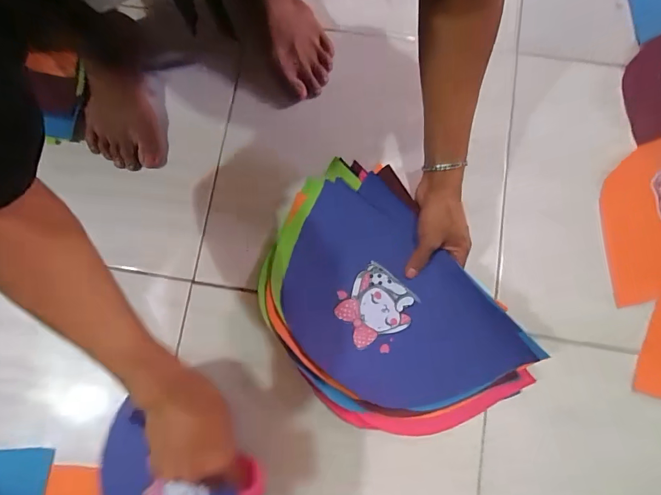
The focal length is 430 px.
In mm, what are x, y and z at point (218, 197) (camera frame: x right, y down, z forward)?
(-151, -68, 576)

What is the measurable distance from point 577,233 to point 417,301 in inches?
8.87

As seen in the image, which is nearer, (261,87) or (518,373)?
(518,373)

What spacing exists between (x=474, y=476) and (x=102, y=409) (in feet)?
1.494

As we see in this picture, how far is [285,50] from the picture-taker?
578mm

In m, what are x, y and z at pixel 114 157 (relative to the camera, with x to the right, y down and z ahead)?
(-0.291, -0.122, 0.575)

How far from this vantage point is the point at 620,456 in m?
0.506

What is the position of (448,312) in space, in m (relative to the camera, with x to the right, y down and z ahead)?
(0.140, 0.078, 0.508)

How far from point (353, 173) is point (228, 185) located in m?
0.176

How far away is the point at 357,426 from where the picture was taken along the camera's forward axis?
20.12 inches

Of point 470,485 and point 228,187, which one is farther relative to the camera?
point 228,187

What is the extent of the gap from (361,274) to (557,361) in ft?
0.892

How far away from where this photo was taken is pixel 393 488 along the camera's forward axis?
0.508 metres

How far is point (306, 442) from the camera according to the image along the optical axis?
0.532m

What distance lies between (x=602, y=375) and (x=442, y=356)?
0.204 m

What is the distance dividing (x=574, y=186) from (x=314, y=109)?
1.185ft

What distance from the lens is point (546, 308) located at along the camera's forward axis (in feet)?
1.794

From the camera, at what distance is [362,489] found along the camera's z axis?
1.688 ft

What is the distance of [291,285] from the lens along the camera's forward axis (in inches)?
21.10

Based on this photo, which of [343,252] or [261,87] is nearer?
[343,252]

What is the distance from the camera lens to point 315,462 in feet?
1.733
